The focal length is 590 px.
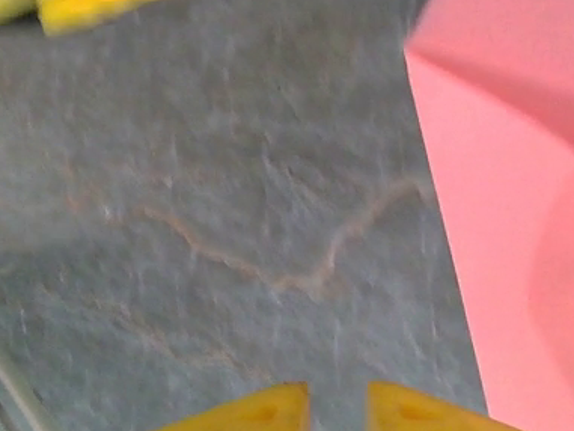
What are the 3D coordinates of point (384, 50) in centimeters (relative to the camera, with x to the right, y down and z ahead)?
(3.0, -5.0, 17.4)

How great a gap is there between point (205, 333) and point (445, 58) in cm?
12.5

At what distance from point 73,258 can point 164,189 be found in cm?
6.7

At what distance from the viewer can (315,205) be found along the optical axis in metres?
0.19

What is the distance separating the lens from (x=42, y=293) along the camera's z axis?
0.28 m

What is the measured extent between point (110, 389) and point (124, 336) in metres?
0.02

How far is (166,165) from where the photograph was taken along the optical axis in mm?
234

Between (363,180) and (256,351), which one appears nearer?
(363,180)

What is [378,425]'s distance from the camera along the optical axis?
0.247 ft

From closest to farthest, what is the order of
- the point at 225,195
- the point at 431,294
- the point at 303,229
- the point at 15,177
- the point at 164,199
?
the point at 431,294, the point at 303,229, the point at 225,195, the point at 164,199, the point at 15,177

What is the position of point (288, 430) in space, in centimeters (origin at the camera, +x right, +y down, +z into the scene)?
(0.0, 2.7, 7.5)

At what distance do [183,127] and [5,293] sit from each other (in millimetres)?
145

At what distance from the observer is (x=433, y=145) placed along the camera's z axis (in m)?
0.16

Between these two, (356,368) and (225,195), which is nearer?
(356,368)

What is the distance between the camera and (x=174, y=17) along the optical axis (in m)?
0.24

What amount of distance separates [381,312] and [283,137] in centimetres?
6.7

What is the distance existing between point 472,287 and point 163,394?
129 mm

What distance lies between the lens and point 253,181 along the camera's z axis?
0.20 m

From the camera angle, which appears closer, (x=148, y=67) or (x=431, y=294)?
(x=431, y=294)

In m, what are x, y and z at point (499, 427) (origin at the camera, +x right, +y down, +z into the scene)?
(0.027, 0.027, 0.073)

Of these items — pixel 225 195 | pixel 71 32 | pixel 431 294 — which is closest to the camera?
pixel 431 294

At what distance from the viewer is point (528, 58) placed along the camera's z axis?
5.74 inches

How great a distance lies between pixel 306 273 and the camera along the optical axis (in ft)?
0.61
